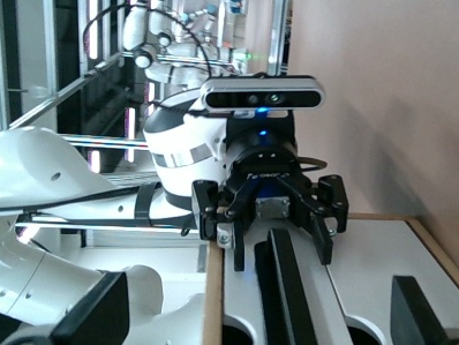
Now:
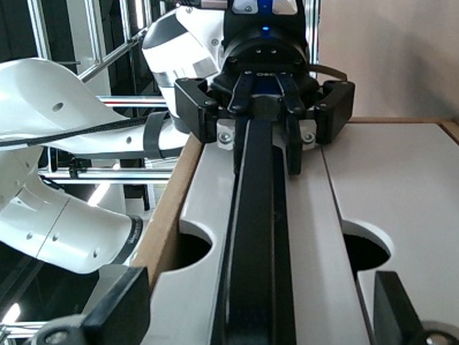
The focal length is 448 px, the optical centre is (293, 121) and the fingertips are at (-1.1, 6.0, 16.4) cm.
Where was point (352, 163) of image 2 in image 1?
[342, 260]
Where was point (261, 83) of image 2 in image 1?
[264, 185]
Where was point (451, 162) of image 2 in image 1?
[419, 262]
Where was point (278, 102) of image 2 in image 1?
[284, 204]
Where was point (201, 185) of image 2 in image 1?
[232, 281]
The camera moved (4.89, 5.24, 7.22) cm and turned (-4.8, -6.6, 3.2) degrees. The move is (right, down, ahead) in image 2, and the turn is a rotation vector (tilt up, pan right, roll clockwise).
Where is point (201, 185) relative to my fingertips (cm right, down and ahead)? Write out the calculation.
Match in image 1: (232, 281)
Lens distortion: small
Without the rotation = (232, 281) rotated by (4.8, 6.6, -3.2) degrees = (293, 240)
Parallax in x = 293 − 201 = 92 px
Pixels from centre = 293 − 293 = 0 px
Depth = (focal length × move right − pixels from centre × move ahead) / parallax = (448 × 4.89 − 0 × 7.22) / 92 = (2190.72 − 0) / 92 = 2190.72 / 92 = 23.8 cm
Right of the camera = (x − centre x) × depth / focal length = (201 − 293) × 23.8 / 448 = -4.9 cm
Down from the camera = (y − centre y) × depth / focal length = (185 − 121) × 23.8 / 448 = 3.4 cm
From the fingertips = (right, down, depth) − fingertips = (-4.9, 3.4, 23.8) − (-1.1, 6.0, 16.4) = (-3.8, -2.6, 7.4) cm
Between the fingers? no
